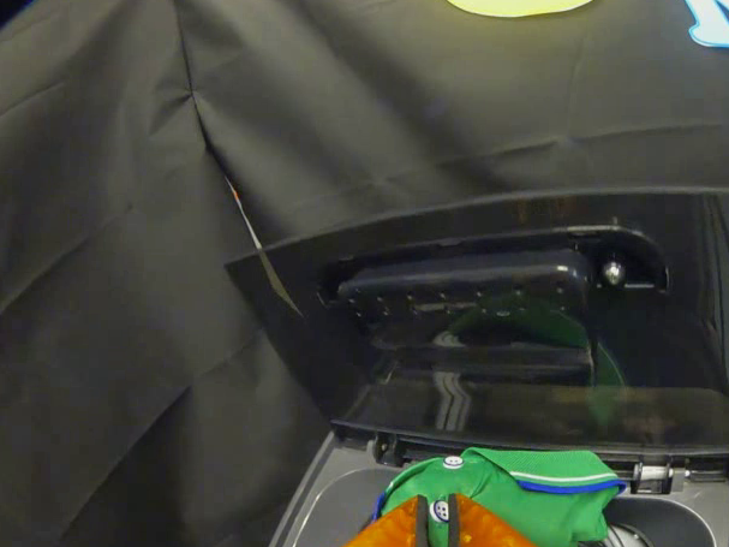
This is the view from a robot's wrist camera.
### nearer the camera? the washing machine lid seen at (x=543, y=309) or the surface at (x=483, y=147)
The closer one is the washing machine lid seen at (x=543, y=309).

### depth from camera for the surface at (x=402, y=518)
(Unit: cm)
About 10.7 centimetres from the camera.

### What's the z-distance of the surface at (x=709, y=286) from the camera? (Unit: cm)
13.5 centimetres, roughly.

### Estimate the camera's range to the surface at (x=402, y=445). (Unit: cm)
Roughly 32.5 centimetres.

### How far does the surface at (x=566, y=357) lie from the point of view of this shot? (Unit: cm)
Looks like 20.5 centimetres.

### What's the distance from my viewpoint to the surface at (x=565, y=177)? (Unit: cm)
Estimated at 56.9 centimetres.

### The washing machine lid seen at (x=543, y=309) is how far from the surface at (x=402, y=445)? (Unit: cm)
Just about 21.7 centimetres.

